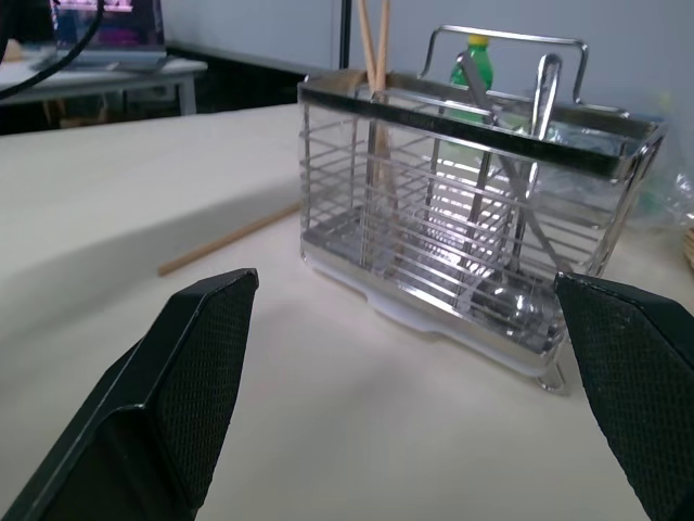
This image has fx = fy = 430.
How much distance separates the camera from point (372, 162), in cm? 26.9 centimetres.
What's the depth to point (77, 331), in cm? Depth: 27.8 centimetres.
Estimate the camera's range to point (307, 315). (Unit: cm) It's roughly 30.6 centimetres from the lens.
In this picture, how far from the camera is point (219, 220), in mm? About 420 millimetres.
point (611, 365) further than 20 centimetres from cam no
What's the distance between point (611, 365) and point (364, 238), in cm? It's about 22.4 centimetres.
